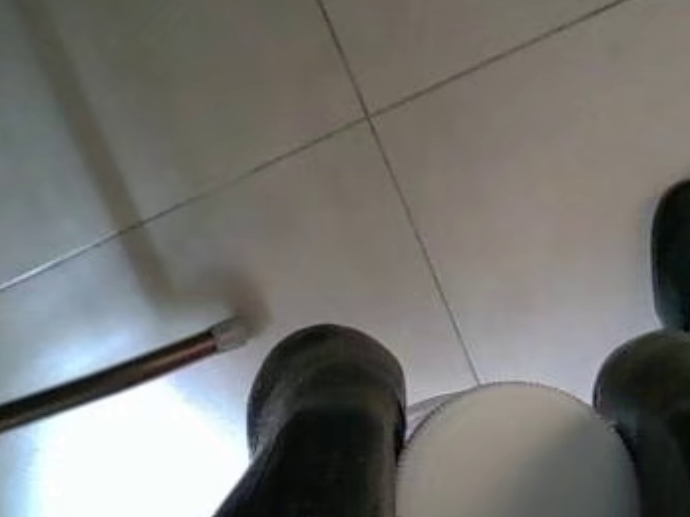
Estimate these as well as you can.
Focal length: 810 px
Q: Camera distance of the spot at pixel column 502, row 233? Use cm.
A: Its depth is about 62.1 cm.
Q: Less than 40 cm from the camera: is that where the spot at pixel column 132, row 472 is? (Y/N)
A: N
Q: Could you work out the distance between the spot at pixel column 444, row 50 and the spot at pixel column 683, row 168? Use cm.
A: It comes to 19.5 cm.
